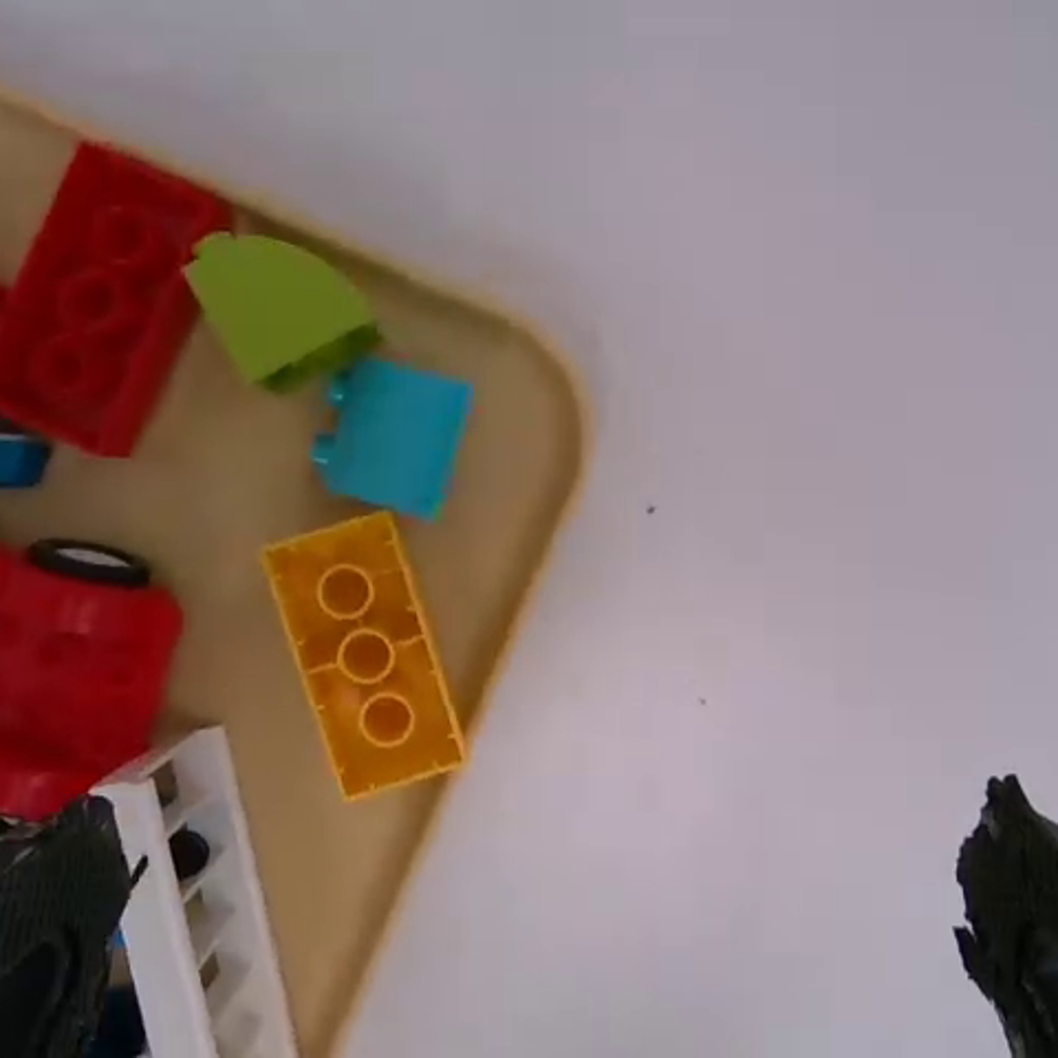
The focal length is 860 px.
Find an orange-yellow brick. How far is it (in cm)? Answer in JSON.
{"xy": [402, 657], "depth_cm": 20.9}
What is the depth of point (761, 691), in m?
0.237
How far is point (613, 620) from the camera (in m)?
0.232
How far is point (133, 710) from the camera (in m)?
0.205
